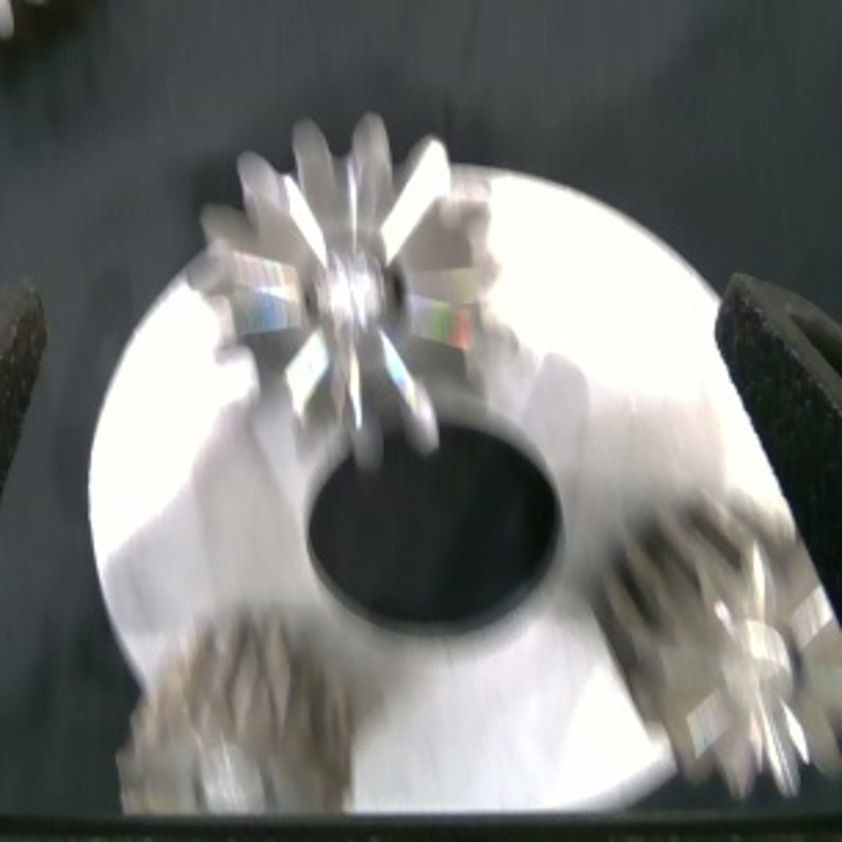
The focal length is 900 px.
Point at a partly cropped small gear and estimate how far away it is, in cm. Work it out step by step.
Location: (241, 746)
Endpoints: (133, 715), (346, 715)
Size in pixels = 346 − 133 = 213 px
True size ≈ 4.1 cm
Distance = focal length × true size ÷ size in pixels = 900 × 4.1 ÷ 213 = 17.3 cm
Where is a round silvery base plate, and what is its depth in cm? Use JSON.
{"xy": [498, 727], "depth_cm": 18.2}
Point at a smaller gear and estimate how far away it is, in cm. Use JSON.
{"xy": [732, 650], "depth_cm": 15.0}
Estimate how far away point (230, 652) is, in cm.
17.7
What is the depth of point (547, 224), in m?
0.166
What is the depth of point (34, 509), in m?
0.192
